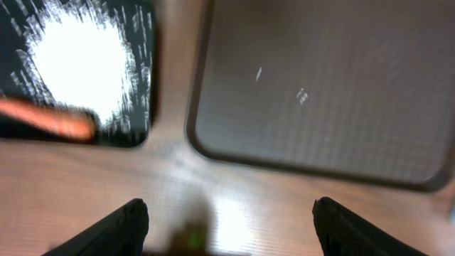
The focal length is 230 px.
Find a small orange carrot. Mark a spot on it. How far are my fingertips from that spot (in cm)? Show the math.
Where the fingertips would meet: pixel (227, 210), depth ≈ 9.5 cm
Small orange carrot: pixel (70, 124), depth ≈ 29.2 cm
Ahead = object depth - fingertip depth = 29.2 - 9.5 = 19.7 cm
Right of the fingertips ≈ -20.3 cm
Down from the fingertips ≈ -3.9 cm
Total distance = √(ahead² + right² + down²) = √(19.7² + (-20.3)² + (-3.9)²) = 28.6 cm
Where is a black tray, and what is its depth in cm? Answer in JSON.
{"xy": [323, 96], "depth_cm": 33.1}
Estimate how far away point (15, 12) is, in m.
0.30
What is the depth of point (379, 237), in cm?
6.2
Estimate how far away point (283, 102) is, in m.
0.33
